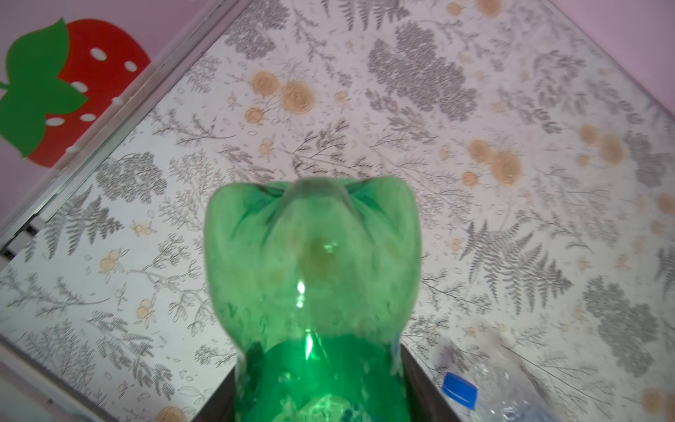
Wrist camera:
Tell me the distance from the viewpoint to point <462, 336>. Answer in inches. Around 10.8 in.
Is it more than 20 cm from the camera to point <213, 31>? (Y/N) Y.
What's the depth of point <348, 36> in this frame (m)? Roughly 0.299 m.
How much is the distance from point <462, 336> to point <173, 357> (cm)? I get 31.5 cm.
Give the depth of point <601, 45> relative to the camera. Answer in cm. About 34.8 cm from the camera.
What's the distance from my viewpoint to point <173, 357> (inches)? Close to 9.4 in.
